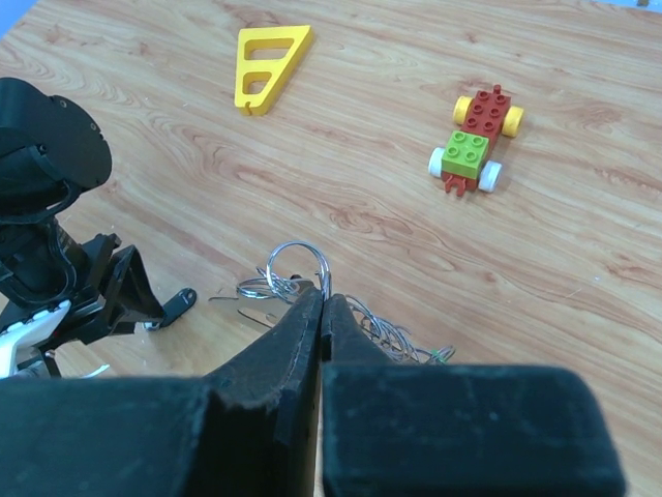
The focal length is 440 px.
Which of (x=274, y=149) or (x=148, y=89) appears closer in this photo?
(x=274, y=149)

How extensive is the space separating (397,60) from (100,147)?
34.7cm

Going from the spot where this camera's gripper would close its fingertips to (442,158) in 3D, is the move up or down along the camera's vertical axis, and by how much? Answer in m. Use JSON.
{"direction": "up", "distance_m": 0.095}

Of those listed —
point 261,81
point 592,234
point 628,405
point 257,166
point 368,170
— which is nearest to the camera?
point 628,405

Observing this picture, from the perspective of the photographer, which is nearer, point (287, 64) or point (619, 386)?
point (619, 386)

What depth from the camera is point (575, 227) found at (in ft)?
1.232

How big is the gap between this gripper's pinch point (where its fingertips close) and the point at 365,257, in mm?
266

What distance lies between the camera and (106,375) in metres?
0.432

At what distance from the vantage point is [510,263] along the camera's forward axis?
0.377 metres

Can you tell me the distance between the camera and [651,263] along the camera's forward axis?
349 millimetres

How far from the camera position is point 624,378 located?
323 millimetres

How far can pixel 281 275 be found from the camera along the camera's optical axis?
0.428m

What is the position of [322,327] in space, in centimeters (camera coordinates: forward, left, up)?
(11.3, 0.2, -2.0)

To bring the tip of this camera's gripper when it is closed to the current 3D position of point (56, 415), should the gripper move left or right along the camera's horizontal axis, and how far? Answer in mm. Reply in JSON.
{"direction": "left", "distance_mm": 18}

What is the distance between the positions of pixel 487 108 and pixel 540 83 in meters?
0.080

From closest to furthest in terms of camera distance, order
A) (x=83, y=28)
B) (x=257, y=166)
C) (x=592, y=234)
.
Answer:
(x=592, y=234) → (x=257, y=166) → (x=83, y=28)

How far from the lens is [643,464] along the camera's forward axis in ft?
0.984

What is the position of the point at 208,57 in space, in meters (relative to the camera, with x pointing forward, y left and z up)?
(0.581, 0.160, 0.250)

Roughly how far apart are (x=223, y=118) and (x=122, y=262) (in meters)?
0.241

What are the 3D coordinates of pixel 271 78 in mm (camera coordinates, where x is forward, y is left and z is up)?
(515, 69, 198)

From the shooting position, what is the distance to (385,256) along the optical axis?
409 millimetres

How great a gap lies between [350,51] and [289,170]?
171 mm

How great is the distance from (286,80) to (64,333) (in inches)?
14.25

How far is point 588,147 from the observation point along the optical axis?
40.2 centimetres

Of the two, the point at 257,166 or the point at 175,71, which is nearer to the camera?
the point at 257,166

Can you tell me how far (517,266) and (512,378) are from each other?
1.218 ft

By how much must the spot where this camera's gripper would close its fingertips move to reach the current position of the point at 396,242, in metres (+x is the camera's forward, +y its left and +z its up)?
(0.262, -0.063, 0.022)
